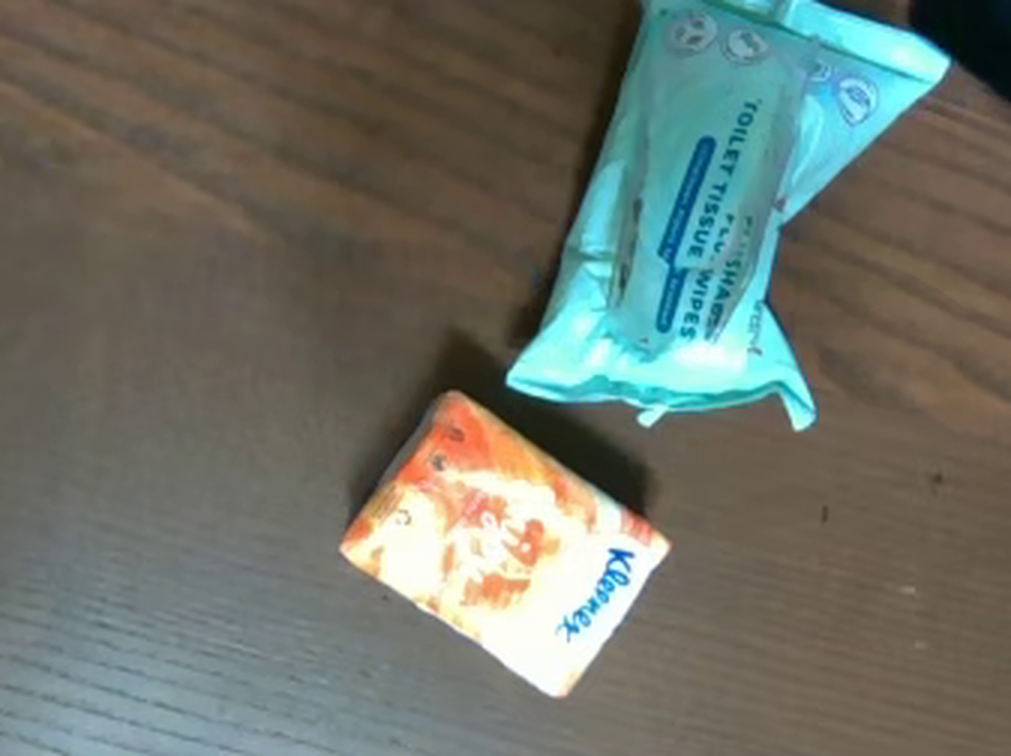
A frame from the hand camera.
Which side edge, left or right, would the teal wipes pack leave the frame through if it took the shortest horizontal path out?
A: left
B: right
Answer: B: right
If the teal wipes pack were pushed directly away from the centre of the photo, which way would it move in the image, left or right?
A: left
B: right
Answer: B: right
